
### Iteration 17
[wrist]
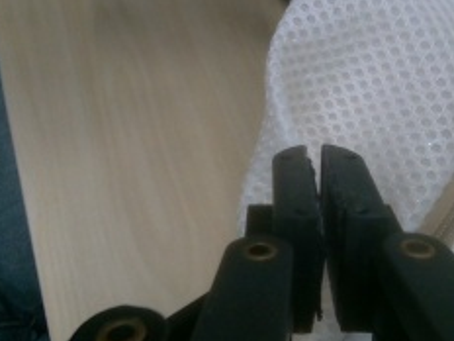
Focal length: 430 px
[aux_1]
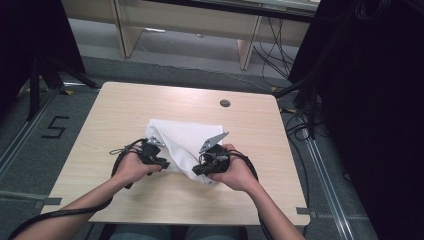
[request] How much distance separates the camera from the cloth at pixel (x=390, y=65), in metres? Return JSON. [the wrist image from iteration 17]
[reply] {"value_m": 0.126}
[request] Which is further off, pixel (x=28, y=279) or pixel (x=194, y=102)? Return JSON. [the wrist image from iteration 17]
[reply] {"value": "pixel (x=28, y=279)"}

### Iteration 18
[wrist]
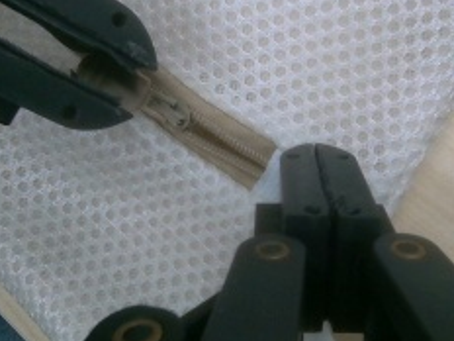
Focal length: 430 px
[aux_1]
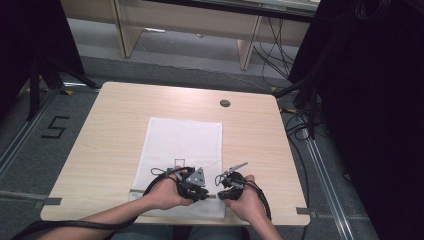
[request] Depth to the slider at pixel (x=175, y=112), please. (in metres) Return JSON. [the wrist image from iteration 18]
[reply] {"value_m": 0.115}
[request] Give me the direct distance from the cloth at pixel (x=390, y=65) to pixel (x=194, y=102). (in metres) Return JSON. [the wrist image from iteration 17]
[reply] {"value_m": 0.112}
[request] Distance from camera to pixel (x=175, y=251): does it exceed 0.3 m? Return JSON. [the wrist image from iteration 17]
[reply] {"value": false}
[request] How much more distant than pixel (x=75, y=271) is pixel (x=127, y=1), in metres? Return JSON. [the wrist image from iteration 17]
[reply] {"value_m": 0.040}
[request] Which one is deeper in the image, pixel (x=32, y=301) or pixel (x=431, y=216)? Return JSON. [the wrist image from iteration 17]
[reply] {"value": "pixel (x=32, y=301)"}
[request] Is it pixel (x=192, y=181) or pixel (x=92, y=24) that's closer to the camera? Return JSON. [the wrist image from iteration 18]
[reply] {"value": "pixel (x=92, y=24)"}
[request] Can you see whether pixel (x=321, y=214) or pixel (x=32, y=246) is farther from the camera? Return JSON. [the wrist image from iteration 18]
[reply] {"value": "pixel (x=32, y=246)"}
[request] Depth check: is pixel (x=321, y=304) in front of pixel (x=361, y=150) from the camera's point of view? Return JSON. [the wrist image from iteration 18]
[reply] {"value": true}
